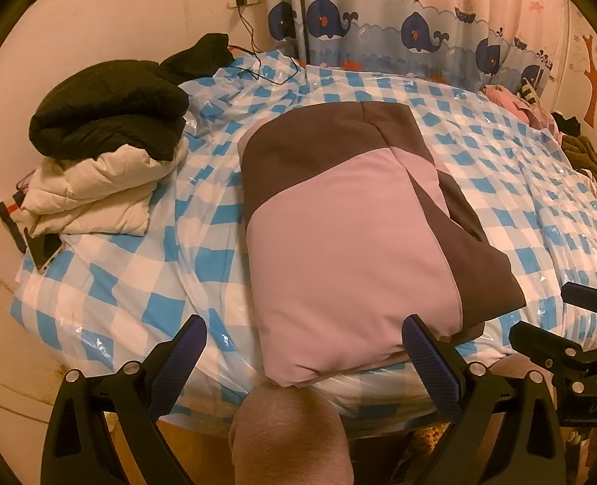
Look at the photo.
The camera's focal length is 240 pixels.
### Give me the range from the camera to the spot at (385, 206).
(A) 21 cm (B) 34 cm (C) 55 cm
A

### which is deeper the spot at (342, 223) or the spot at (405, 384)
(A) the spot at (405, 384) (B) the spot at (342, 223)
A

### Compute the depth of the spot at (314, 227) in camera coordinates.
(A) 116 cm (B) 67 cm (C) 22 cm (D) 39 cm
C

